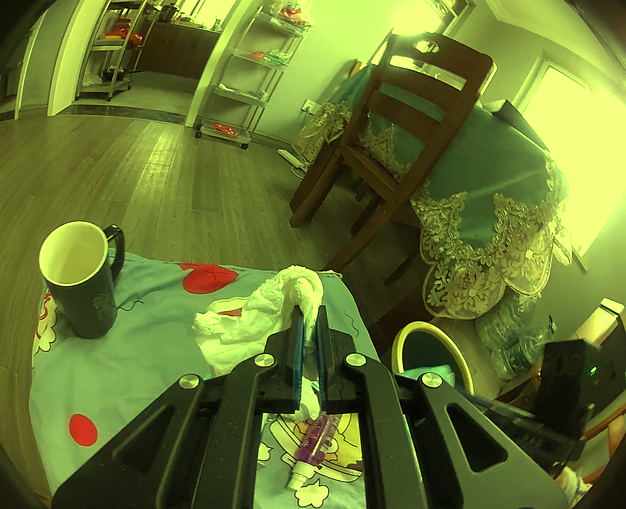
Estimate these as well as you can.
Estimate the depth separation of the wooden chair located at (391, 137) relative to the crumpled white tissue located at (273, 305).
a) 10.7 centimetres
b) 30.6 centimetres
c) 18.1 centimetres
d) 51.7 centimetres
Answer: d
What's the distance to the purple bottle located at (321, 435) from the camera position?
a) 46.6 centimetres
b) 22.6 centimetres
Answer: b
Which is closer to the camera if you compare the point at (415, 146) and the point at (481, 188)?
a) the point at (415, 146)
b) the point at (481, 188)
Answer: b
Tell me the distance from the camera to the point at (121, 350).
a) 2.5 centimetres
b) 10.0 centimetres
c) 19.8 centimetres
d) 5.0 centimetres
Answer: c
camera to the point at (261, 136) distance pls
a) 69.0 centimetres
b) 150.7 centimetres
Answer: b
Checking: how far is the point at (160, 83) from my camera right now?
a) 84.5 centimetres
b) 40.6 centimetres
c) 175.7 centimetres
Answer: c
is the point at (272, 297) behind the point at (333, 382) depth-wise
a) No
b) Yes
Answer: b
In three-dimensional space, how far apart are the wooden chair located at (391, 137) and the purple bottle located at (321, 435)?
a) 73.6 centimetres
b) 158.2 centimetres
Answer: a
